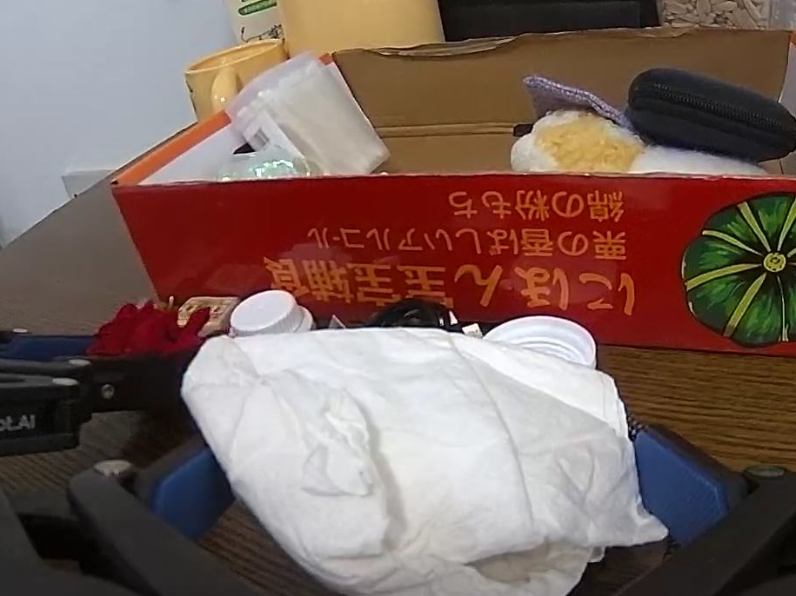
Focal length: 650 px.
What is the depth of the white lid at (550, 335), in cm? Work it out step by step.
Actual size ~ 3.4 cm
Endpoints: (503, 323), (596, 348)
Apparent size = sqrt((596 - 503)**2 + (348 - 323)**2) = 96 px
Depth = focal length * actual size / apparent size = 650 * 3.4 / 96 = 23.0 cm
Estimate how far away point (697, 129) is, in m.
0.24
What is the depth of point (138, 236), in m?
0.30
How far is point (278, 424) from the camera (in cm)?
11.6
